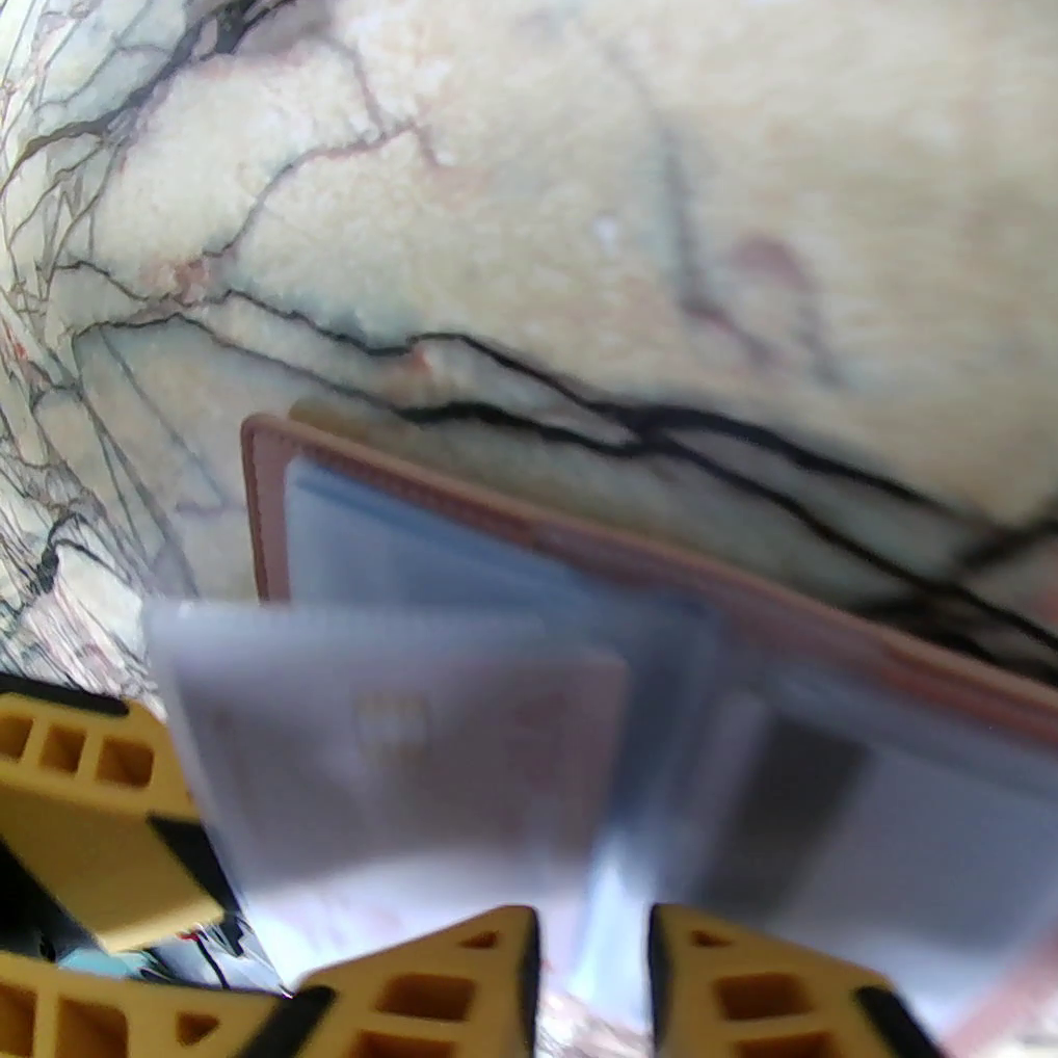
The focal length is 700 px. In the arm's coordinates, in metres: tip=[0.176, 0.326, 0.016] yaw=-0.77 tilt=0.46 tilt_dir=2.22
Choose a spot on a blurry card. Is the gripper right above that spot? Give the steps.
Blurry card: at (396, 722)
Spot straight below the gripper: (634, 849)
Offset right in the picture ≈ -0.024 m
Offset up in the picture ≈ 0.028 m
Picture right, in the arm's axes = (cos(yaw), sin(yaw)) = (cos(-0.77), sin(-0.77)) = (0.718, -0.696)
Picture up, in the arm's axes = (-sin(yaw), cos(yaw)) = (0.696, 0.718)
Move = offset right * picture right + offset up * picture up = -0.024 * (0.718, -0.696) + 0.028 * (0.696, 0.718) = (0.002, 0.037) m
Goal = tip + move = (0.176, 0.326) + (0.002, 0.037) = (0.178, 0.363) m
Length of the move = sqrt(0.002^2 + 0.037^2) = 0.037 m
Lined up (within 0.02 m)? 0.037 >= 0.02, so no
